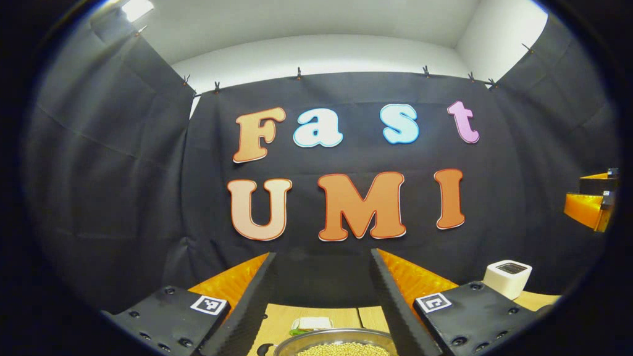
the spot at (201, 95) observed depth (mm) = 1046
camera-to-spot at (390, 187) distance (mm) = 736
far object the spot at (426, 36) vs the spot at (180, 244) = spot at (426, 36)
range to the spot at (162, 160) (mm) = 776
